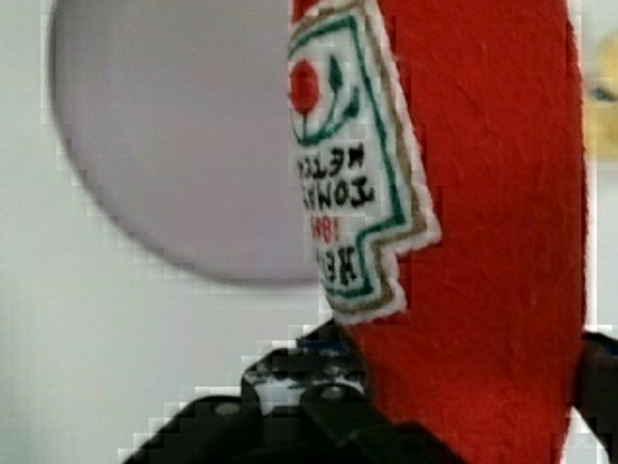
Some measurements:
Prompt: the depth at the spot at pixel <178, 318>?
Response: Roughly 13.9 in.

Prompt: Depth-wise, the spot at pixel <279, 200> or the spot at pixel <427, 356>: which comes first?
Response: The spot at pixel <427, 356>.

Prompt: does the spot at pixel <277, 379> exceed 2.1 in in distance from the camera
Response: Yes.

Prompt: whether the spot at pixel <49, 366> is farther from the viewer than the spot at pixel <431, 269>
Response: Yes.

